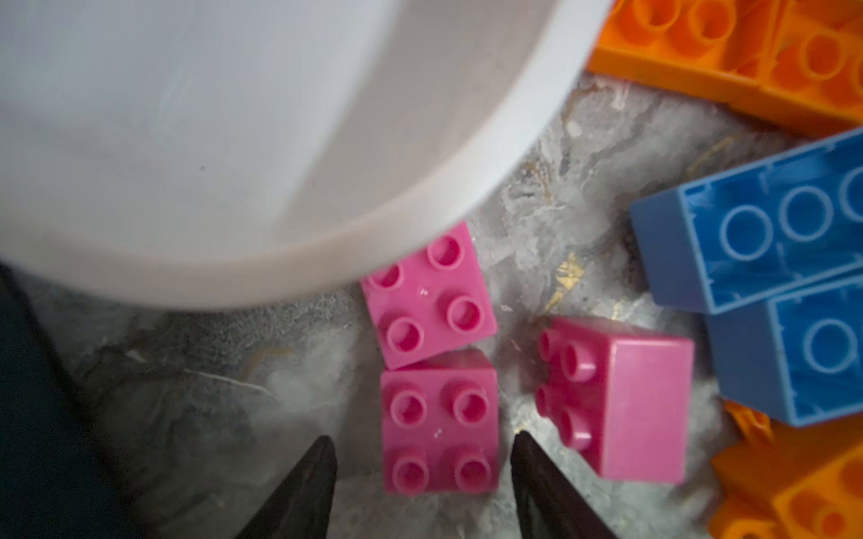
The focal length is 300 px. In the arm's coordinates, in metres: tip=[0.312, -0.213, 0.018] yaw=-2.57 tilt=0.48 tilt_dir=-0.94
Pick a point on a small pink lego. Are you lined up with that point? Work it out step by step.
Small pink lego: at (438, 397)
Spot straight below the gripper: (419, 453)
Gap right in the picture ≈ 0.005 m
Gap up in the picture ≈ 0.021 m
Picture right, in the arm's axes = (cos(yaw), sin(yaw)) = (cos(-2.57), sin(-2.57)) = (-0.841, -0.541)
Picture up, in the arm's axes = (-sin(yaw), cos(yaw)) = (0.541, -0.841)
Move = gap right · picture right + gap up · picture up = 0.005 · (-0.841, -0.541) + 0.021 · (0.541, -0.841) = (0.007, -0.020) m
Target = tip + move = (0.312, -0.213) + (0.007, -0.020) = (0.319, -0.233) m
Distance to move = √(0.007² + (-0.020)²) = 0.021 m
Lined up (within 0.02 m)? 0.021 ≥ 0.02, so no
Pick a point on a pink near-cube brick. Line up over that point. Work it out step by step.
Pink near-cube brick: at (427, 296)
Spot straight below the gripper: (419, 453)
Gap right in the picture ≈ 0.002 m
Gap up in the picture ≈ 0.046 m
Picture right, in the arm's axes = (cos(yaw), sin(yaw)) = (cos(-2.57), sin(-2.57)) = (-0.841, -0.541)
Picture up, in the arm's axes = (-sin(yaw), cos(yaw)) = (0.541, -0.841)
Move = gap right · picture right + gap up · picture up = 0.002 · (-0.841, -0.541) + 0.046 · (0.541, -0.841) = (0.023, -0.040) m
Target = tip + move = (0.312, -0.213) + (0.023, -0.040) = (0.335, -0.253) m
Distance to move = √(0.023² + (-0.040)²) = 0.046 m
Lined up to begin with (within 0.02 m)? 0.046 ≥ 0.02, so no
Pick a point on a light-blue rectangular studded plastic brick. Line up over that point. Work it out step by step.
Light-blue rectangular studded plastic brick: at (756, 231)
Spot straight below the gripper: (419, 453)
Gap right in the picture ≈ 0.088 m
Gap up in the picture ≈ 0.063 m
Picture right, in the arm's axes = (cos(yaw), sin(yaw)) = (cos(-2.57), sin(-2.57)) = (-0.841, -0.541)
Picture up, in the arm's axes = (-sin(yaw), cos(yaw)) = (0.541, -0.841)
Move = gap right · picture right + gap up · picture up = 0.088 · (-0.841, -0.541) + 0.063 · (0.541, -0.841) = (-0.040, -0.101) m
Target = tip + move = (0.312, -0.213) + (-0.040, -0.101) = (0.272, -0.314) m
Distance to move = √((-0.040)² + (-0.101)²) = 0.109 m
Lined up to begin with (within 0.02 m)? 0.109 ≥ 0.02, so no
